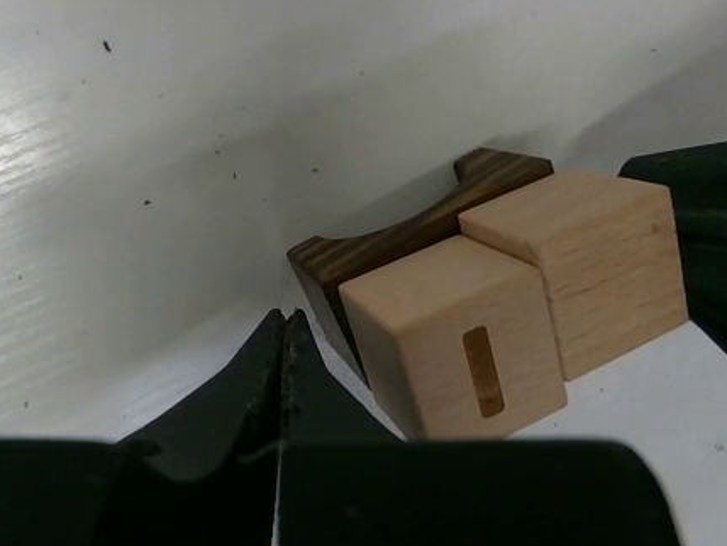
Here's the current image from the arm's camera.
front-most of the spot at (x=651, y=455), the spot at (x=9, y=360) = spot at (x=9, y=360)
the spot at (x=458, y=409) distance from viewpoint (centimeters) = 12.1
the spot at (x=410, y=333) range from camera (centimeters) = 11.4
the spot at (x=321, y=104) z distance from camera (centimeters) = 15.8
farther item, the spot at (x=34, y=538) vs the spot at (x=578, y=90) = spot at (x=578, y=90)
